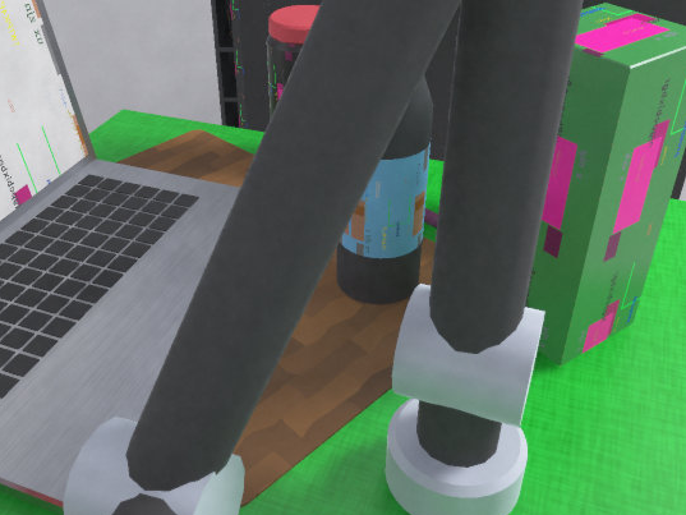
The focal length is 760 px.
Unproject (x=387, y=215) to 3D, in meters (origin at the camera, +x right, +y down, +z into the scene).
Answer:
(0.029, -0.027, 0.494)

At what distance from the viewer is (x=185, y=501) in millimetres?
304

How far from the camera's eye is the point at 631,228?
0.456 m

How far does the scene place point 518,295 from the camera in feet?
1.080

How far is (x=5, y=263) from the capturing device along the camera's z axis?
550mm

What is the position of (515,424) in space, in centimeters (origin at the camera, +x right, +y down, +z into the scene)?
(7.8, 7.6, 35.2)

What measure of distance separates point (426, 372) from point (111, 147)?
49.2 centimetres

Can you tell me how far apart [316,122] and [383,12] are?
1.60 inches

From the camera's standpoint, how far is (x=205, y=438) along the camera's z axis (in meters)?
0.299

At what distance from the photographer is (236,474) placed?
0.339 metres

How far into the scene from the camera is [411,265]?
1.737 feet

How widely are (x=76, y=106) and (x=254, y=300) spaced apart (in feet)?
1.493

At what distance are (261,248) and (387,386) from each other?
0.750 ft

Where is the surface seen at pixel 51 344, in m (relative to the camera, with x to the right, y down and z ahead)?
(-0.187, 0.056, 0.481)

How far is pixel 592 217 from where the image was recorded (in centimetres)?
42.6

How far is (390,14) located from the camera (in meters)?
0.238
